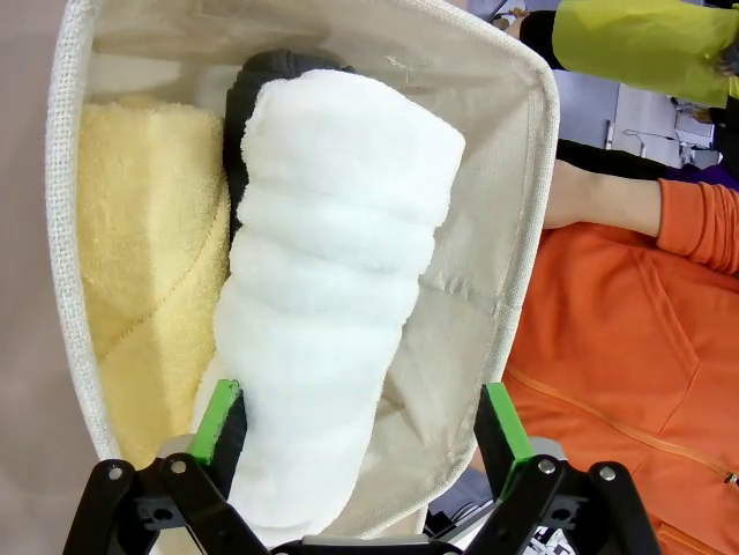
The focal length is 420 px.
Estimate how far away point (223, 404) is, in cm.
12.2
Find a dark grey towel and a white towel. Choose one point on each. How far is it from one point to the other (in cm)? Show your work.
Dark grey towel: pixel (259, 69), depth ≈ 17.8 cm
White towel: pixel (335, 266), depth ≈ 13.9 cm
Offset in the image plane ≈ 10.6 cm
Depth offset = 17.8 - 13.9 = 3.9 cm
Straight-line distance = sqrt(offset in the image plane^2 + depth offset^2) = sqrt(10.6^2 + 3.9^2) = 11.3 cm
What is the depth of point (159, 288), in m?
0.163
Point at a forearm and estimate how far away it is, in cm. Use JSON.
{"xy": [591, 192], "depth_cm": 46.0}
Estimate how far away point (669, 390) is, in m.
0.386
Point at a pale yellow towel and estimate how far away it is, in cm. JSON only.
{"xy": [150, 266], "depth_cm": 15.8}
